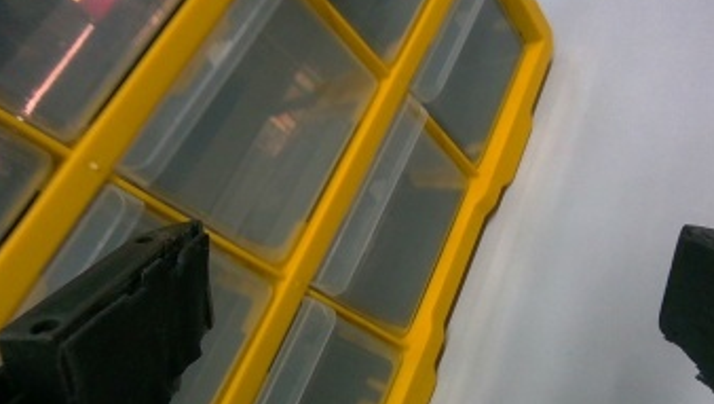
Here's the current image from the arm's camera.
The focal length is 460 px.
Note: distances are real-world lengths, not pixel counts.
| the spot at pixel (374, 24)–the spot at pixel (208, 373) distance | 187 millimetres |
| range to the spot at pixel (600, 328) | 217 millimetres |
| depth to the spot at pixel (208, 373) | 192 millimetres |
